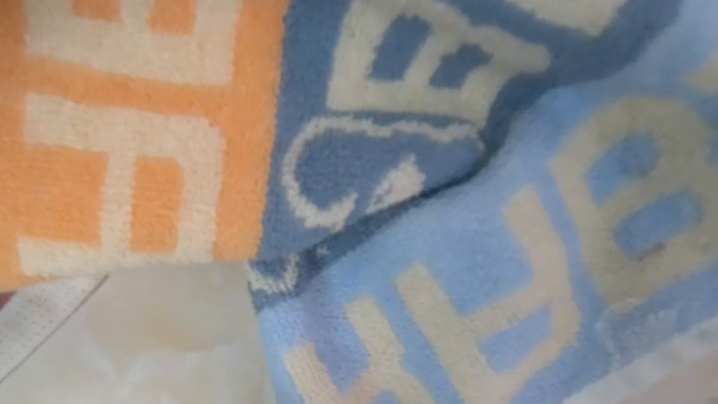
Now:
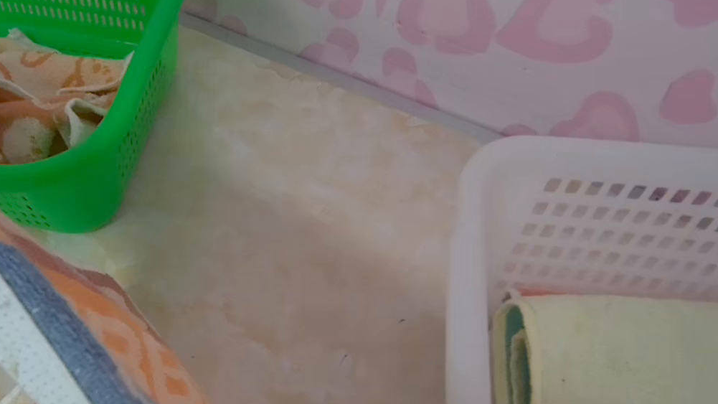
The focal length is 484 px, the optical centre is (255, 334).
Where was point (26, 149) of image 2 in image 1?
out of view
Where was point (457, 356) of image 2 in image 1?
out of view
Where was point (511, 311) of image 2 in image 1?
out of view
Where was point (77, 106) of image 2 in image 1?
out of view
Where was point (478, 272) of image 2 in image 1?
out of view
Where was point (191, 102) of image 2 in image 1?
out of view
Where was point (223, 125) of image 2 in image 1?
out of view
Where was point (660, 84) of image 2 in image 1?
out of view
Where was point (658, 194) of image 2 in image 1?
out of view
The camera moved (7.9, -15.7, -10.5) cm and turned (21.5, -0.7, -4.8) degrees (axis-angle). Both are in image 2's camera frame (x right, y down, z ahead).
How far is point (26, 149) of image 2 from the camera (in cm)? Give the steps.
Match in image 1: out of view, so can't triangulate
Estimated depth ≈ 32.6 cm
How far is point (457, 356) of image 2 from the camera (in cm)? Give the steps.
Match in image 1: out of view, so can't triangulate
Estimated depth ≈ 20.4 cm
